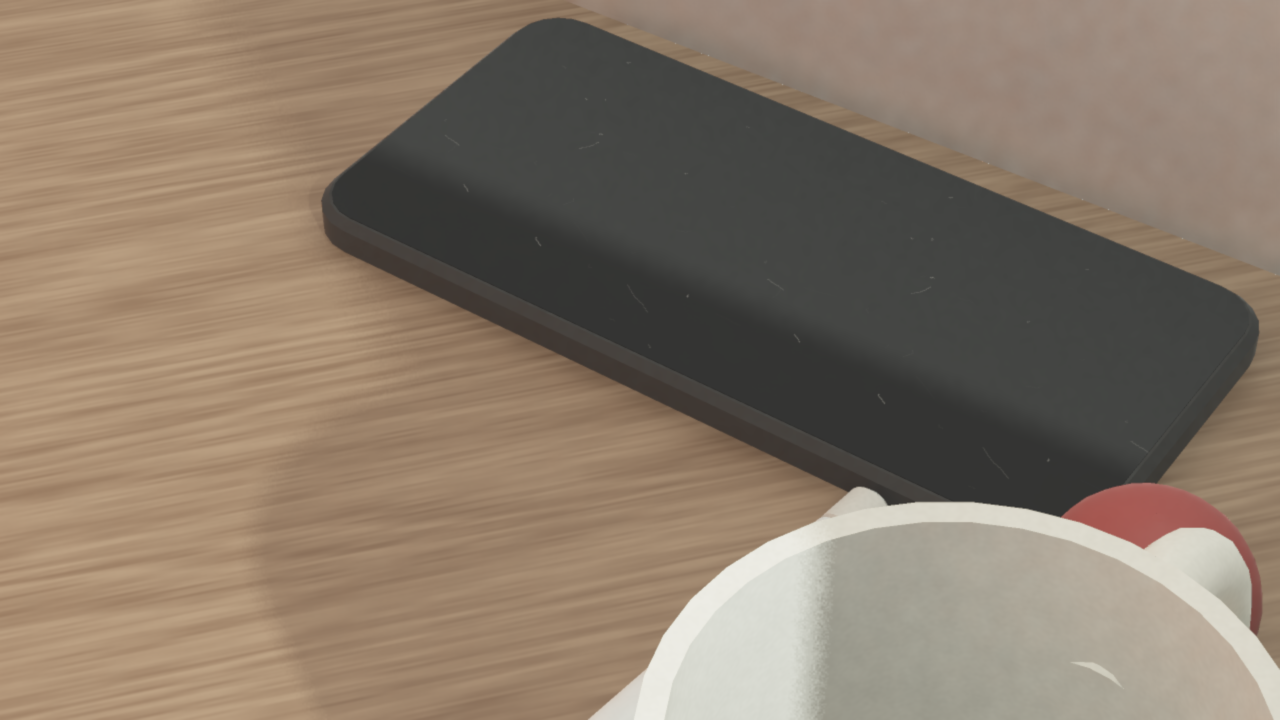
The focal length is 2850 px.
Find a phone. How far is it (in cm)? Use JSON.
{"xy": [791, 278], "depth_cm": 49.1}
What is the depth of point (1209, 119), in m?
0.49
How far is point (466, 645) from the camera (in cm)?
43.9
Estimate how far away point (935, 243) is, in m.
0.50
